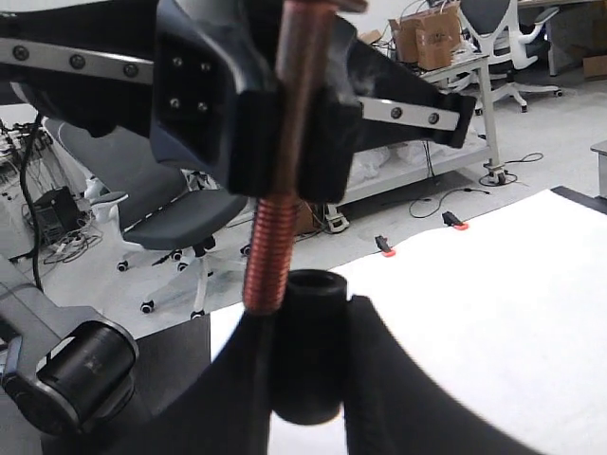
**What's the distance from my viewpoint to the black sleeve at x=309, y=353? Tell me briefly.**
Around 0.3 feet.

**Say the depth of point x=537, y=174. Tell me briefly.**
Estimated at 7.9 feet.

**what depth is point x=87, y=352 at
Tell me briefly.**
Estimated at 1.4 feet.

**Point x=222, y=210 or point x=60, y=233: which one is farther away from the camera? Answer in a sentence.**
It's point x=60, y=233.

